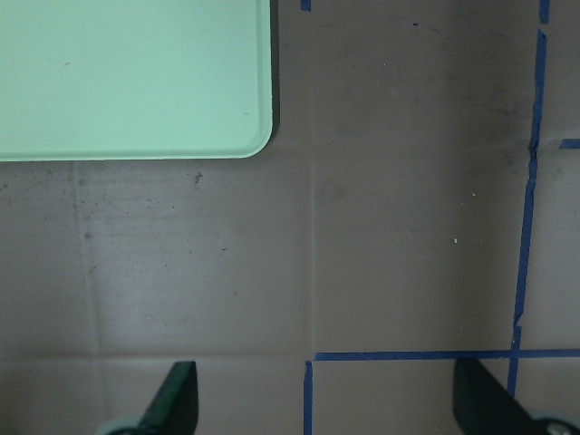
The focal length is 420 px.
For the log: distance between the surface at (485, 278) and the surface at (186, 35)? Report lengths in centimetres. No need to be exact. Number only.
41

For the log: distance between the surface at (464, 400) and the surface at (421, 306)? Report lengths in centimetres. No need to be exact. Number only.
35

For the log: distance between the surface at (26, 331) and the surface at (453, 305)? Report lengths in centimetres. No need to be exact. Number only.
49

In terms of distance from the camera, by what margin does the surface at (453, 305) exceed the surface at (464, 400)? Report lengths in centimetres. No need to be exact. Number only.
33

From where this photo was taken, how far away is the surface at (485, 278)? Report lengths in centimetres. No need to be exact. Number only.
46

